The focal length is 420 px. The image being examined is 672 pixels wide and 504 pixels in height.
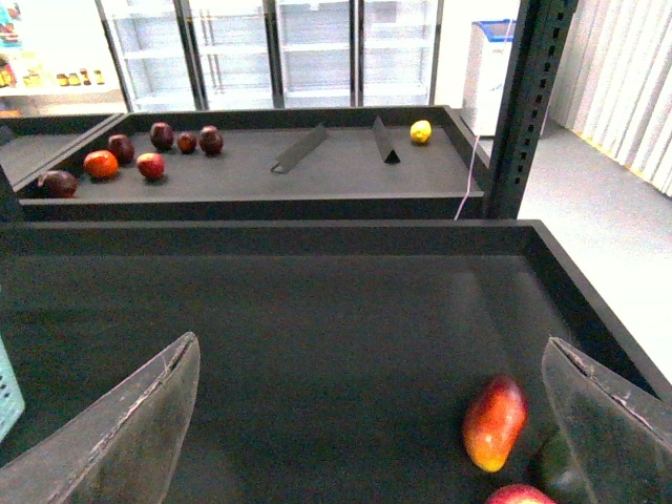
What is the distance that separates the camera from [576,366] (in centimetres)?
8.8

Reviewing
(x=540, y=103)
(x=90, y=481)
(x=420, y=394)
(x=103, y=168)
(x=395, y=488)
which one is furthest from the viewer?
(x=103, y=168)

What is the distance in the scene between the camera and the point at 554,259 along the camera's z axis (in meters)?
0.728

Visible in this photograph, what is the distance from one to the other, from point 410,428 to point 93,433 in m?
0.509

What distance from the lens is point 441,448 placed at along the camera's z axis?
0.497 metres

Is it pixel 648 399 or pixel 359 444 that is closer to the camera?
pixel 648 399

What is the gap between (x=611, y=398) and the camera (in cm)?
7.8

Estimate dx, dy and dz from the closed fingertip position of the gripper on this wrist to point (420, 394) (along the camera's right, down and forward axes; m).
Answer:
(0.106, 0.164, 0.465)

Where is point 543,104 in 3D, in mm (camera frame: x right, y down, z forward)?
(345, -254, 691)

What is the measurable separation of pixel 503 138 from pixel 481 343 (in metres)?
0.379

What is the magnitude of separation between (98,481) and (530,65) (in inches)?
30.65

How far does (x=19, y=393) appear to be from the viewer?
53.9cm

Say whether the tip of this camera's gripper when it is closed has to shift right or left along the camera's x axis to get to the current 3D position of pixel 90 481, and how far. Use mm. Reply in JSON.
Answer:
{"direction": "left", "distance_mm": 45}

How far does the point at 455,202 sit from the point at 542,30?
0.340 m

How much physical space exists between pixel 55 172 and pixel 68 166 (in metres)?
0.127

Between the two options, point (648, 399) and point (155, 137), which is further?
point (155, 137)

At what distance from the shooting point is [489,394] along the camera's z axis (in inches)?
19.61

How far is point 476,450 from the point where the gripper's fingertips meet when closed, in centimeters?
44.7

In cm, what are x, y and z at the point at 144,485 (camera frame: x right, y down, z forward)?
(-3.6, 4.3, 7.7)

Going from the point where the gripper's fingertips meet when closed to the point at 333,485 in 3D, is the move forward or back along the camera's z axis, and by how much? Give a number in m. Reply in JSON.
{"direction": "forward", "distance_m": 0.370}

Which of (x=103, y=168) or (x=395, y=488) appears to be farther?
(x=103, y=168)

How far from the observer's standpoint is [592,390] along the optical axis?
0.083m

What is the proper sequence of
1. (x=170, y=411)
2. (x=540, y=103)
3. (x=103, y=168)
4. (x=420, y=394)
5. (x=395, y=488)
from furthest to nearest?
(x=103, y=168) → (x=540, y=103) → (x=420, y=394) → (x=395, y=488) → (x=170, y=411)

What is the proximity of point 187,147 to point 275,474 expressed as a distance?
110.4 cm

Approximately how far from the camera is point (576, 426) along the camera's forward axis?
3.46 inches

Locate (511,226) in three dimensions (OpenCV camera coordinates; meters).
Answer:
(0.336, -0.059, 0.797)

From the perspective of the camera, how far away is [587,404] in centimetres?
8.4
